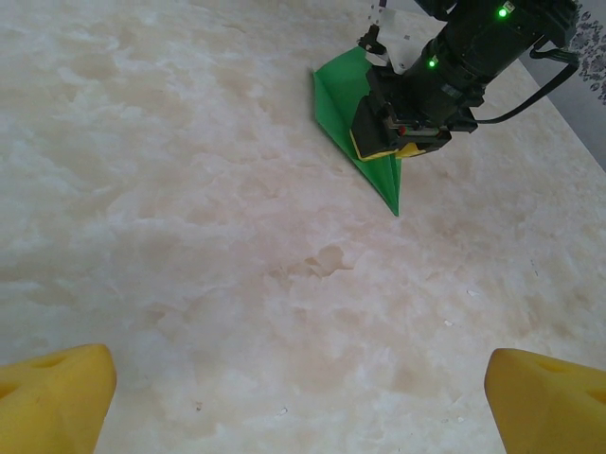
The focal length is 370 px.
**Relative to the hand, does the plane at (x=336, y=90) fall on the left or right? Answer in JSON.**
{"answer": "right"}

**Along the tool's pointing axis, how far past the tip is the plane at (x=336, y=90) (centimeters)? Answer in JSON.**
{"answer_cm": 38.1}

